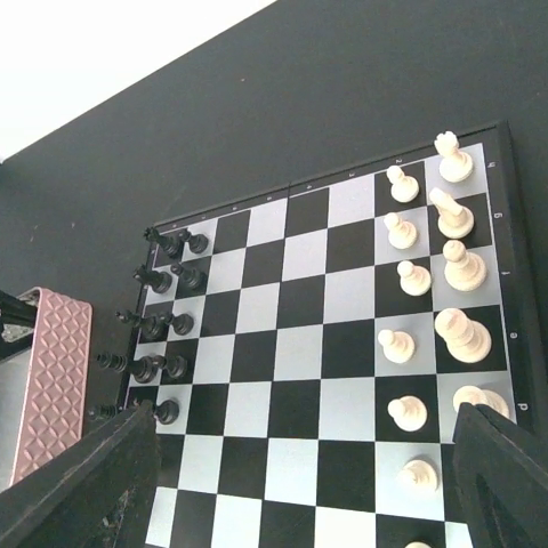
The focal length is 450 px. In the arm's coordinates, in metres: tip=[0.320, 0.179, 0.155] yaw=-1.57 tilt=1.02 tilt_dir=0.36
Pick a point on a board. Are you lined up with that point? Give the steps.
Board: at (283, 450)
Where the gripper would land if lowered vertically: (461, 467)
Gap right in the image ≈ -0.089 m
Gap up in the image ≈ 0.011 m
Image right, in the arm's axes = (cos(yaw), sin(yaw)) = (cos(-1.57), sin(-1.57)) = (0.001, -1.000)
Image up, in the arm's axes = (-sin(yaw), cos(yaw)) = (1.000, 0.001)
Move = gap right * image right + gap up * image up = -0.089 * (0.001, -1.000) + 0.011 * (1.000, 0.001) = (0.011, 0.089) m
New position = tip + move = (0.320, 0.179) + (0.011, 0.089) = (0.331, 0.268) m
Length of the move = sqrt(0.011^2 + 0.089^2) = 0.090 m
Lined up (within 0.02 m)? 0.090 >= 0.02, so no
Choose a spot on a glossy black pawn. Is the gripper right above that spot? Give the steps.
Glossy black pawn: at (169, 246)
Where the gripper would land if lowered vertically: (461, 467)
Gap right in the image ≈ -0.192 m
Gap up in the image ≈ 0.165 m
Image right, in the arm's axes = (cos(yaw), sin(yaw)) = (cos(-1.57), sin(-1.57)) = (0.001, -1.000)
Image up, in the arm's axes = (-sin(yaw), cos(yaw)) = (1.000, 0.001)
Move = gap right * image right + gap up * image up = -0.192 * (0.001, -1.000) + 0.165 * (1.000, 0.001) = (0.165, 0.192) m
New position = tip + move = (0.320, 0.179) + (0.165, 0.192) = (0.485, 0.371) m
Length of the move = sqrt(0.165^2 + 0.192^2) = 0.253 m
Lined up (within 0.02 m)? 0.253 >= 0.02, so no
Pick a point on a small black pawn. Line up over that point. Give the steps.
Small black pawn: at (156, 280)
Where the gripper would land if lowered vertically: (461, 467)
Gap right in the image ≈ -0.194 m
Gap up in the image ≈ 0.134 m
Image right, in the arm's axes = (cos(yaw), sin(yaw)) = (cos(-1.57), sin(-1.57)) = (0.001, -1.000)
Image up, in the arm's axes = (-sin(yaw), cos(yaw)) = (1.000, 0.001)
Move = gap right * image right + gap up * image up = -0.194 * (0.001, -1.000) + 0.134 * (1.000, 0.001) = (0.134, 0.194) m
New position = tip + move = (0.320, 0.179) + (0.134, 0.194) = (0.454, 0.373) m
Length of the move = sqrt(0.134^2 + 0.194^2) = 0.236 m
Lined up before moving (within 0.02 m)? 0.236 >= 0.02, so no
